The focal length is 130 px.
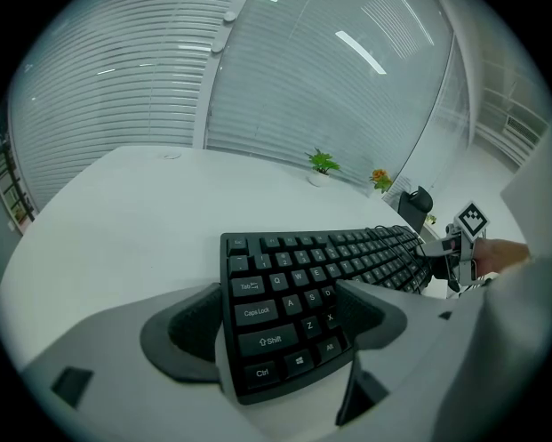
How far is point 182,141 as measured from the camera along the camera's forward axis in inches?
12.22

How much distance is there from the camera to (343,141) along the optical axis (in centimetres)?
47.0

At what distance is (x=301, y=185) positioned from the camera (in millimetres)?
388

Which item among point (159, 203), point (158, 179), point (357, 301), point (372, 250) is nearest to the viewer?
point (357, 301)

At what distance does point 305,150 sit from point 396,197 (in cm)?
104.5

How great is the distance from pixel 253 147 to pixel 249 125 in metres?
0.07

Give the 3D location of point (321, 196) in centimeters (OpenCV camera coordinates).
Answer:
(13.4, -7.4, 38.0)

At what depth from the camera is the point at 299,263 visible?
112 mm

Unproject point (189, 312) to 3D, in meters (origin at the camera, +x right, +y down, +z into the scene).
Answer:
(-0.040, 0.043, 0.049)

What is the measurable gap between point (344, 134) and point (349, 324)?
0.61 metres

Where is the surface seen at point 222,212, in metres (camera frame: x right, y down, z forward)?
(-0.086, -0.014, 0.208)

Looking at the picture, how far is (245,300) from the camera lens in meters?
0.09

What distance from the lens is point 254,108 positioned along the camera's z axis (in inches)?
12.76

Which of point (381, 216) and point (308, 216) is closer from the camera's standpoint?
point (308, 216)

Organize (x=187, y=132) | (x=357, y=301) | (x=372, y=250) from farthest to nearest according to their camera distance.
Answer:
1. (x=187, y=132)
2. (x=372, y=250)
3. (x=357, y=301)

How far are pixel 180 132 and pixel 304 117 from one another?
1.274ft

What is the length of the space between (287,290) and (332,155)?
57.1 cm

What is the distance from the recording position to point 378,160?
58.7cm

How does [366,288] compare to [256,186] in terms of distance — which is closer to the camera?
[366,288]

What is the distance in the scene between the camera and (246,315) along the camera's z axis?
79 millimetres

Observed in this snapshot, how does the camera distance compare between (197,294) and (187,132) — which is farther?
(187,132)

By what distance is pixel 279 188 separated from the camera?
0.33 metres

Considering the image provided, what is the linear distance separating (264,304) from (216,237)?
0.374 ft
